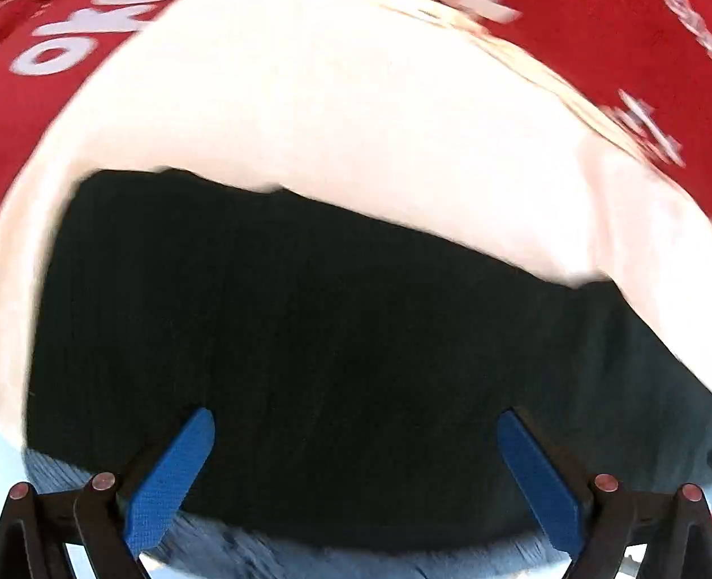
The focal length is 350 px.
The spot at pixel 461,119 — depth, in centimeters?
25
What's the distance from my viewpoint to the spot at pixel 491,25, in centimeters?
31
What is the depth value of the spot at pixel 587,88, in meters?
0.33
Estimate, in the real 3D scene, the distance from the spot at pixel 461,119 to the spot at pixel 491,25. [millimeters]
207
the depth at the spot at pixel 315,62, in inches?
9
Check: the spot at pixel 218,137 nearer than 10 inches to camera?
Yes.
